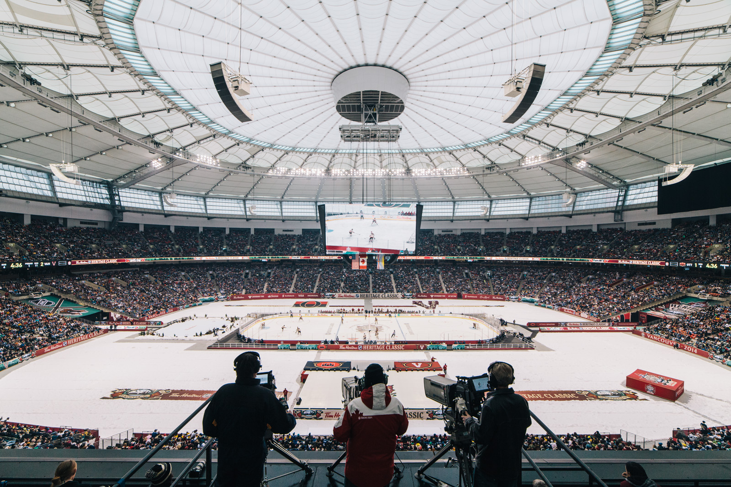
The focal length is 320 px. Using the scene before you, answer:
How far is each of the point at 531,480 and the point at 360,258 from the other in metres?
34.4

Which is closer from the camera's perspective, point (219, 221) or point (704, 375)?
point (704, 375)

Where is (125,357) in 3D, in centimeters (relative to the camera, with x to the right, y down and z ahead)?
(-1994, 949, 2661)

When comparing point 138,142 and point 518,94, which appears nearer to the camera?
point 518,94

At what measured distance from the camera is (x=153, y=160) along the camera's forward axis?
37.3 metres

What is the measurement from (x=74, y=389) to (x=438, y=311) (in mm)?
37655

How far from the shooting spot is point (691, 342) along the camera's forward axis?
28312 mm

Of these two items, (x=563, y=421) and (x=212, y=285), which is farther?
(x=212, y=285)

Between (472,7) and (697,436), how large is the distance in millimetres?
23007

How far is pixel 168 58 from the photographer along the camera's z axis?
19281 mm

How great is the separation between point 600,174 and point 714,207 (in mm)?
12407

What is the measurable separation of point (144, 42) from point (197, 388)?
2100 centimetres

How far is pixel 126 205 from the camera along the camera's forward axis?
168ft

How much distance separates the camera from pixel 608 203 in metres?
50.9

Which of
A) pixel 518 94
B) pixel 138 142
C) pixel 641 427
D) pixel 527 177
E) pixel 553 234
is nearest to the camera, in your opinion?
pixel 518 94

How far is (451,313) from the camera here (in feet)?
140

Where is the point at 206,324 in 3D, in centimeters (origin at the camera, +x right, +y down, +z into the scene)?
(-1834, 939, 3700)

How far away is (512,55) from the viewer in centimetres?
1880

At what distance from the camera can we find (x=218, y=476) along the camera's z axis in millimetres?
3389

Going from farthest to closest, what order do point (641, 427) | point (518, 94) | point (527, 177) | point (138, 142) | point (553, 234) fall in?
1. point (553, 234)
2. point (527, 177)
3. point (138, 142)
4. point (641, 427)
5. point (518, 94)

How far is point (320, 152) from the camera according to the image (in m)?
39.6

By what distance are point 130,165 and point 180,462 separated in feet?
163

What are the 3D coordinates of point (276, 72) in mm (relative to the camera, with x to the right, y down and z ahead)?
(-5816, -11126, 20859)
